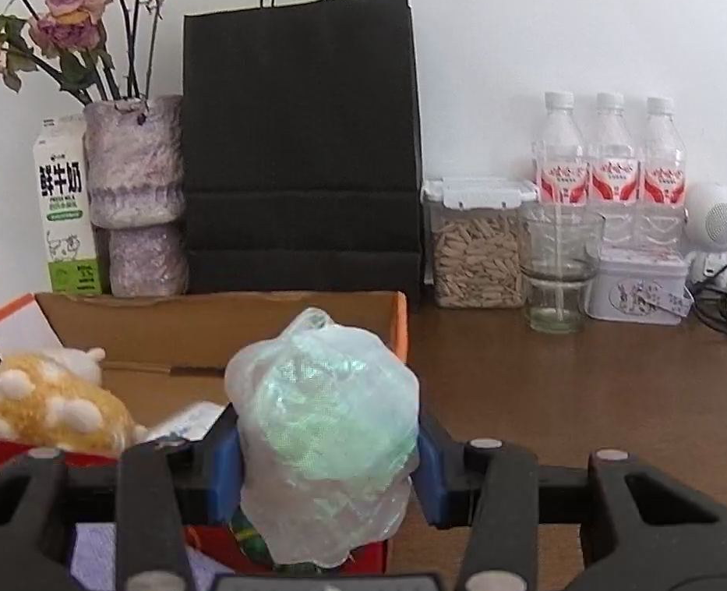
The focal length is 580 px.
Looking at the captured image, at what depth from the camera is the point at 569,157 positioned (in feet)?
1.988

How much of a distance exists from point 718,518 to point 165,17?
778mm

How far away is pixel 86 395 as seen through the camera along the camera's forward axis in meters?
0.327

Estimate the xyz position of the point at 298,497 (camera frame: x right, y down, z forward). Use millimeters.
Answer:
(-13, 42, 115)

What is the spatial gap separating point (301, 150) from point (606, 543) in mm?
560

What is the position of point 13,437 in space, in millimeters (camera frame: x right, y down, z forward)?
(-217, 91, 308)

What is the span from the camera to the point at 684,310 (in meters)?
0.532

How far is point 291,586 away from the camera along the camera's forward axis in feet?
0.186

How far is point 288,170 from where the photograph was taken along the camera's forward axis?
1.959 ft

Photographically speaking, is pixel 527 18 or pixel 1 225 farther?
pixel 1 225

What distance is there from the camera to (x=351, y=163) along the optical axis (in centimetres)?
58.0

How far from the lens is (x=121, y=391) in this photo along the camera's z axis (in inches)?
17.40

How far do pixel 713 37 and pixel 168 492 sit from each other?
76.1cm

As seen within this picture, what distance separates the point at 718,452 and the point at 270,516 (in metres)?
0.336

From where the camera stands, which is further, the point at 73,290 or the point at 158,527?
the point at 73,290

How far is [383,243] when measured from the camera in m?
0.597

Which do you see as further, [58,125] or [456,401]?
[58,125]

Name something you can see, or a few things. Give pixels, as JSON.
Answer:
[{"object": "purple pouch", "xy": [94, 563]}]
